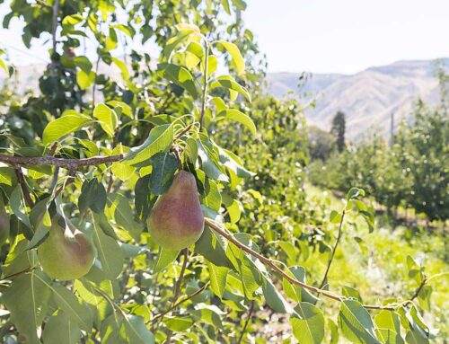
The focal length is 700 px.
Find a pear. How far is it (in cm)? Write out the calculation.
Pixel: (177, 215)
Endpoints: (169, 249), (188, 172)
Span in pixels = √((188 − 169)² + (249 − 172)²) = 79 px
Actual span ≈ 9.2 cm
Distance from the camera = focal length × actual span ÷ span in pixels = 700 × 9.2 ÷ 79 = 81.5 cm
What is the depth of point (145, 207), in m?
0.864
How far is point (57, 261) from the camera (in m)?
0.814
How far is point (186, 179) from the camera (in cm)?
82.8
